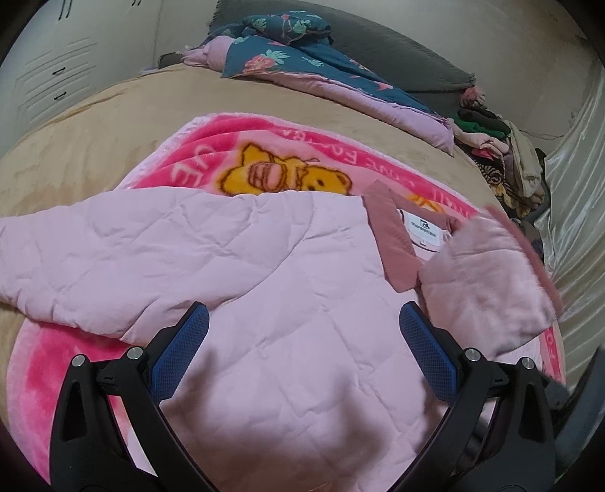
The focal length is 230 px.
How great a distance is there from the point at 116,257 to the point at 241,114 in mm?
461

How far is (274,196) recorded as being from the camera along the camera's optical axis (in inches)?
11.21

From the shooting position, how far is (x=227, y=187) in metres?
0.308

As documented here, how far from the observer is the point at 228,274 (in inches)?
7.46

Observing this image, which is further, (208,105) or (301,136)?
(208,105)

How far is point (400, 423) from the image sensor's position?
0.471ft

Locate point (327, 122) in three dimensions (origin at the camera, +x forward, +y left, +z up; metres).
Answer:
(0.675, -0.083, 0.378)

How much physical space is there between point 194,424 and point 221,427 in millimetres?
18

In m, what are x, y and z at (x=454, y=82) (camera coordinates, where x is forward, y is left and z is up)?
(1.225, -1.218, 1.258)

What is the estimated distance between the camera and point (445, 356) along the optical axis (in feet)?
0.206

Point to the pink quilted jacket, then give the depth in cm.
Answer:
(264, 303), 18.8 cm

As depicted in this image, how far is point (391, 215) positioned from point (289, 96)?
737 mm

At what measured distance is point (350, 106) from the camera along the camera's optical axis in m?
0.897

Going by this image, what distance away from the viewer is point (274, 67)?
815 millimetres

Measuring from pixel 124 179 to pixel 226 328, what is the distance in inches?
11.52

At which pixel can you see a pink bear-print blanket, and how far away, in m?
(211, 151), 0.350 m

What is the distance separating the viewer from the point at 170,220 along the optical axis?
0.206 metres

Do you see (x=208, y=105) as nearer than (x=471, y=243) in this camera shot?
No

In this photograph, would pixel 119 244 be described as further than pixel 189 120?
No

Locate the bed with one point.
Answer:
(94, 125)
